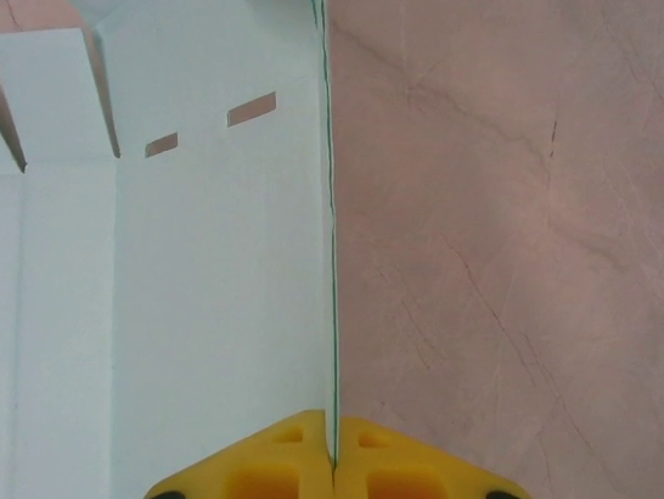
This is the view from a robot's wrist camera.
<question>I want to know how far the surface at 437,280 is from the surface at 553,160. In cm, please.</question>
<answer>7.9 cm</answer>
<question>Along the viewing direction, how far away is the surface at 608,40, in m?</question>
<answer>0.229 m</answer>
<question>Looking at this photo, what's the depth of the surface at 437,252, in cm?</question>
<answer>20.3 cm</answer>
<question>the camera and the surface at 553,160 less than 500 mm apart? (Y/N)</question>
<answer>Y</answer>
